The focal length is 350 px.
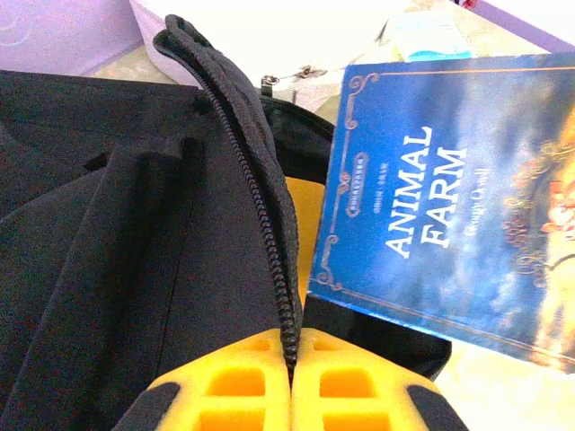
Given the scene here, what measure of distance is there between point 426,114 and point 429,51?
316mm

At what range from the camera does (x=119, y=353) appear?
0.701 ft

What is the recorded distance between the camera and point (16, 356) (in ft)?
0.645

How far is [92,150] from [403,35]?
39.5 cm

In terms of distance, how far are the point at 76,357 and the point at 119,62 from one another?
1.188 feet

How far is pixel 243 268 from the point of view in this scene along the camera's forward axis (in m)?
0.242

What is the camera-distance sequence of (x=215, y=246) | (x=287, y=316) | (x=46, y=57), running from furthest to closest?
(x=46, y=57) → (x=215, y=246) → (x=287, y=316)

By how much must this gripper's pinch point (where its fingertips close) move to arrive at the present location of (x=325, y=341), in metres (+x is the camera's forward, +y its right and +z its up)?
(-0.014, 0.008, 0.001)

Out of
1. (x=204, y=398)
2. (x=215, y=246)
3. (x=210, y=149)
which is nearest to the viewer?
(x=204, y=398)

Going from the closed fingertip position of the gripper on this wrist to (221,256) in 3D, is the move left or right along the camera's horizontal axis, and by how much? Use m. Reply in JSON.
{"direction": "left", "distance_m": 0.047}

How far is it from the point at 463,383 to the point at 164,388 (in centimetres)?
28.7

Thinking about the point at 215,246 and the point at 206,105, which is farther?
the point at 206,105

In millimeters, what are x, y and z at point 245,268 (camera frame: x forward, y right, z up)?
(242, -29, -37)

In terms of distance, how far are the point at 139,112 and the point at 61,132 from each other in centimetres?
6.1

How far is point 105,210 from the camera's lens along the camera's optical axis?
22.7 centimetres

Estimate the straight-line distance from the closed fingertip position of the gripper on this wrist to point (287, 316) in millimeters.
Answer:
14

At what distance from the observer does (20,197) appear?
0.802ft

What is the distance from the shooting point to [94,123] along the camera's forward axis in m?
0.283

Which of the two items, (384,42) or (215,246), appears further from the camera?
(384,42)

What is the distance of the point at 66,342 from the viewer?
19.4 centimetres

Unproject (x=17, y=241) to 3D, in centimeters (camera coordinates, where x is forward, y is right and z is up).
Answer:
(22.3, -17.2, -1.6)

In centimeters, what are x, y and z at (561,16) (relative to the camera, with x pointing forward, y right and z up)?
(47.9, 37.5, 27.1)

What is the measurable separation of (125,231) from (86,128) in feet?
0.351

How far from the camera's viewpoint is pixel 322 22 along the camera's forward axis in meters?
0.326

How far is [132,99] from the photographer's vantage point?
29.4 cm

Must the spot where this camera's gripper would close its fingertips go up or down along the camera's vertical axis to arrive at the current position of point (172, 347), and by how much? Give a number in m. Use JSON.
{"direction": "down", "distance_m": 0.053}

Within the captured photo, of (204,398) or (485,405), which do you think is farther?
(485,405)
